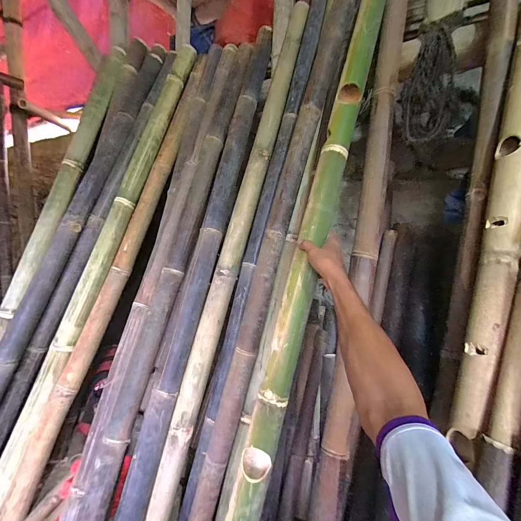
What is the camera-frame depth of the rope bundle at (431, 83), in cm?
78.4
